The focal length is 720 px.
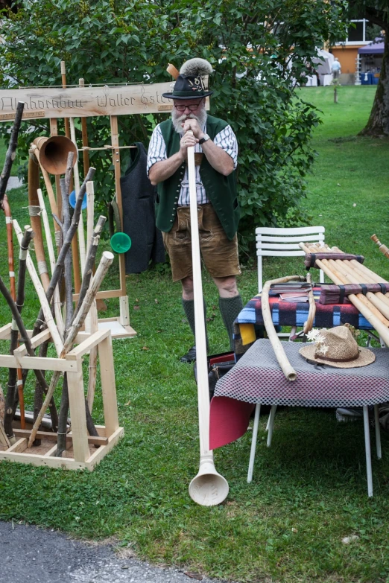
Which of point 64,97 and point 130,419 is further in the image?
point 64,97

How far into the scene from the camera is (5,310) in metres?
6.65

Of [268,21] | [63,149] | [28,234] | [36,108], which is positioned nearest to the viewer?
[28,234]

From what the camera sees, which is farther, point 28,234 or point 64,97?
point 64,97

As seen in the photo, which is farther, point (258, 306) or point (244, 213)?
point (244, 213)

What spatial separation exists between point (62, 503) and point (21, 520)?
193mm

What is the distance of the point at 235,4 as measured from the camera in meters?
6.47

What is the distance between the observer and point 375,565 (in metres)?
2.82

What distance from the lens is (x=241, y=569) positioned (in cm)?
285

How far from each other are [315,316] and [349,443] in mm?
786

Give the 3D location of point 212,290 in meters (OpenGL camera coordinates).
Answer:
(0.17, 0.01, -7.05)

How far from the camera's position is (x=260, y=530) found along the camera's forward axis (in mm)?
3082

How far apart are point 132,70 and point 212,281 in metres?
2.21

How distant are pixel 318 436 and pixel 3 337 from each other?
1.81m

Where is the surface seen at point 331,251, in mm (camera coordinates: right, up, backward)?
(818, 241, -4281)

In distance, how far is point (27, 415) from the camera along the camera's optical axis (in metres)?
4.12

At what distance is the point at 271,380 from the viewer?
318 cm

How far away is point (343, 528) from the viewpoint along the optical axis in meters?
3.08

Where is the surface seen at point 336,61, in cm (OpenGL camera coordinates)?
(943, 1530, -4756)

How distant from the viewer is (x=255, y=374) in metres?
3.22

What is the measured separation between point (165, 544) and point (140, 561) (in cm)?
14

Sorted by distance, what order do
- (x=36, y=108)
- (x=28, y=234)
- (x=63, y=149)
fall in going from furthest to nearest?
(x=36, y=108) > (x=63, y=149) > (x=28, y=234)

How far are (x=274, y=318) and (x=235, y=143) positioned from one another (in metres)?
1.45
